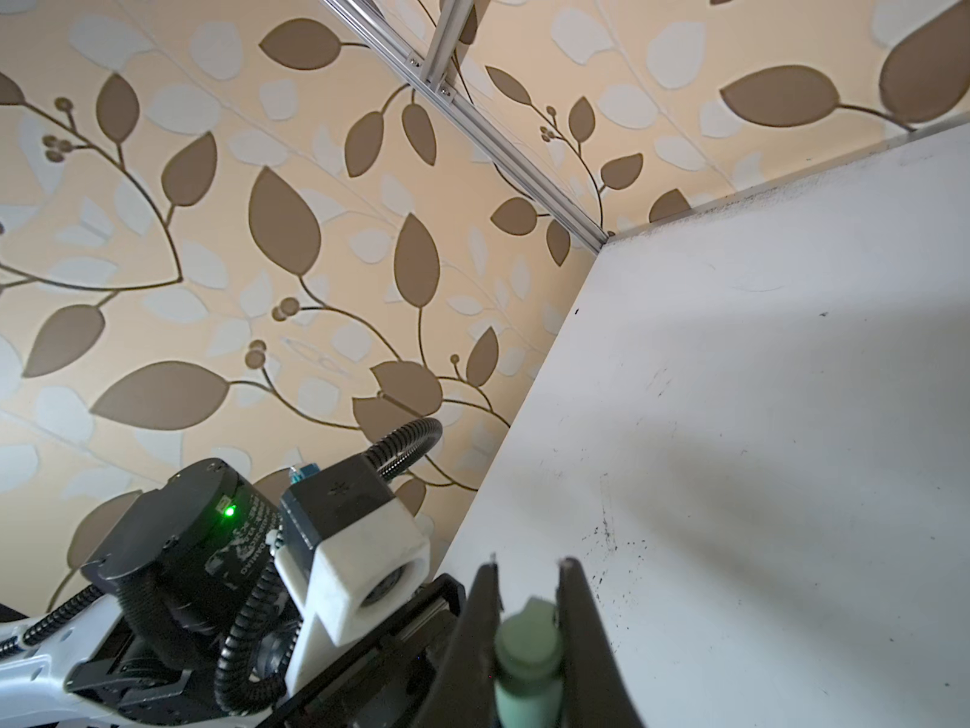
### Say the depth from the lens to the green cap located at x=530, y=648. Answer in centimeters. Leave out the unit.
7.2

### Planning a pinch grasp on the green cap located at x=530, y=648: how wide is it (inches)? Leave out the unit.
0.5

